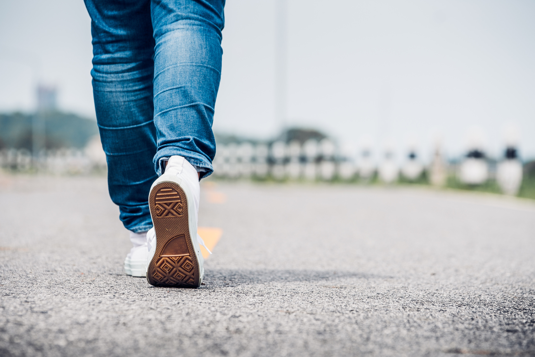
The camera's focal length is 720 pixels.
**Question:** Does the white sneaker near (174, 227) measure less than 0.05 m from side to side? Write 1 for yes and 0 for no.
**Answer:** 0

